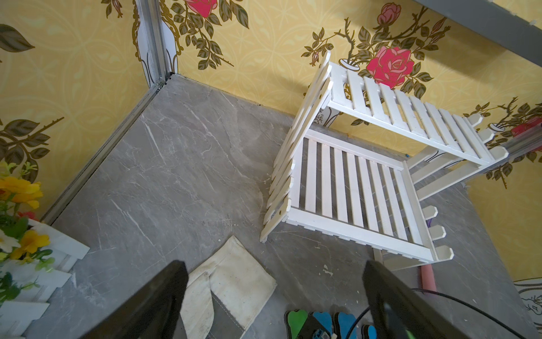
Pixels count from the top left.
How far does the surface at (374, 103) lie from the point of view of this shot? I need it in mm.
~280 millimetres.
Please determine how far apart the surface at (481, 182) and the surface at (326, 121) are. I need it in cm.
~65.7 centimetres.
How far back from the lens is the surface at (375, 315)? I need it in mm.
~87 millimetres.
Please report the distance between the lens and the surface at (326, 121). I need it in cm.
~69.8 centimetres.
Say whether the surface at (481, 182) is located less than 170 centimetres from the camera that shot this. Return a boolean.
True
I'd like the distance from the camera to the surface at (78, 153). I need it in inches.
~15.7 inches.
